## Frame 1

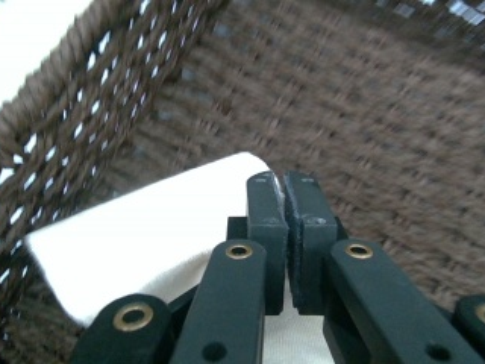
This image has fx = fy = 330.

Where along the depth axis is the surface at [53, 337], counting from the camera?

14.2 cm

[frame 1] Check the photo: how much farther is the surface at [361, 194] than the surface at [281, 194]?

5.0 cm

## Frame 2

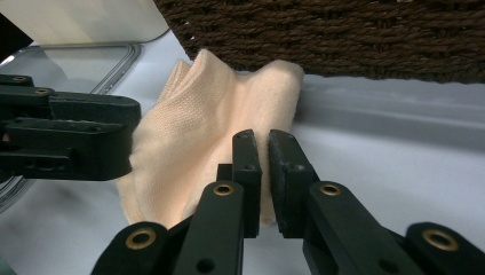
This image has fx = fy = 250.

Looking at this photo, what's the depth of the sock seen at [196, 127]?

10.0 cm

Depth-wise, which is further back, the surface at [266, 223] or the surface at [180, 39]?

The surface at [180, 39]

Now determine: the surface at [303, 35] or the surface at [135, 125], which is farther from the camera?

The surface at [303, 35]

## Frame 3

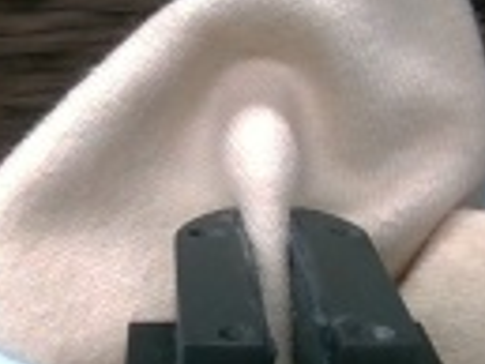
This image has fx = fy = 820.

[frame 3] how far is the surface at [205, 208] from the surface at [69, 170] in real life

1.6 cm

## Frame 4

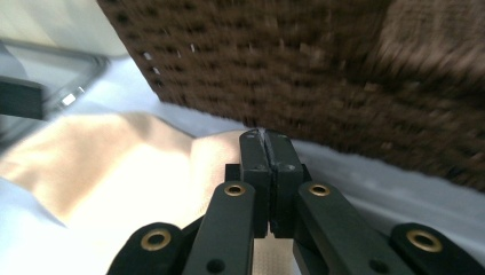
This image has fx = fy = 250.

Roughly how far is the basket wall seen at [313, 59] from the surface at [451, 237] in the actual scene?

9.2 cm

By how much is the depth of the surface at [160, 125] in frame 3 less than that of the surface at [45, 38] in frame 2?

26.5 cm

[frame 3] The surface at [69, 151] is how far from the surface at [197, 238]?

1.8 cm

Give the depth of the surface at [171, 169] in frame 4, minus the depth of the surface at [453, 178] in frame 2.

4.0 cm

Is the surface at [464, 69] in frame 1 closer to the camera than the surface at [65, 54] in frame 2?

Yes

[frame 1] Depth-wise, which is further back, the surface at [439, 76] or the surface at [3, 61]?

The surface at [439, 76]

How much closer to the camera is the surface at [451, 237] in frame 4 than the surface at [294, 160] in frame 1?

5.8 cm

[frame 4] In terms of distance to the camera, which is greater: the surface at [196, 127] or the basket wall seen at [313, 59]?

The surface at [196, 127]

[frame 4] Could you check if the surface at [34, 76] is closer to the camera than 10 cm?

No

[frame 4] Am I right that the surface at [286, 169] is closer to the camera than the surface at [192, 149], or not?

Yes

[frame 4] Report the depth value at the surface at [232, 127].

16.0 cm

